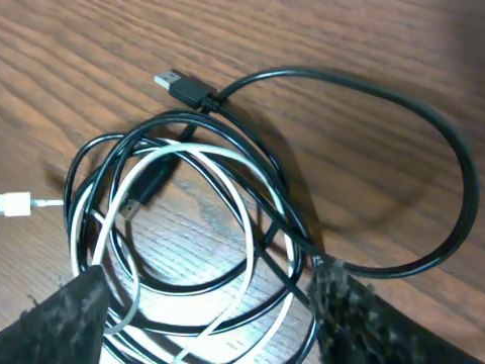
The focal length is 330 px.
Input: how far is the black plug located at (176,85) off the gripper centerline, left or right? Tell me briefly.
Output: My estimate is 15 mm to the left.
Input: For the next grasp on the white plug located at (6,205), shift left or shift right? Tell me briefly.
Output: Left!
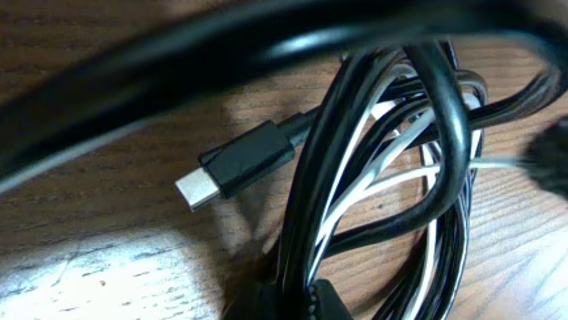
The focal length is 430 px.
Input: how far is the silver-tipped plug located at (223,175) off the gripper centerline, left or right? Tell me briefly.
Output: My estimate is 15 mm to the left.
